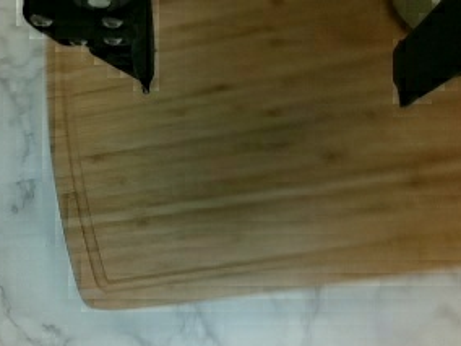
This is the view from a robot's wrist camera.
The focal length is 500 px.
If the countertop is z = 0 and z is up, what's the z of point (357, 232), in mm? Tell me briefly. It's 17 mm up.
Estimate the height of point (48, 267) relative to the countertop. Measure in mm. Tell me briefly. It's 0 mm up.
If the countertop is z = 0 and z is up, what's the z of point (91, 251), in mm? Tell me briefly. Its height is 16 mm.
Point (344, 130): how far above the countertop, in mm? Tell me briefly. It's 18 mm up.
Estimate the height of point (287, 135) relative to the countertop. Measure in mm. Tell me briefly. Its height is 17 mm.
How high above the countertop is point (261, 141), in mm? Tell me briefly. Its height is 17 mm.
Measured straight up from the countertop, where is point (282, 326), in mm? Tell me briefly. Its height is 0 mm.
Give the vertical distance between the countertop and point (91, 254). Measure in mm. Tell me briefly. Its height is 16 mm.
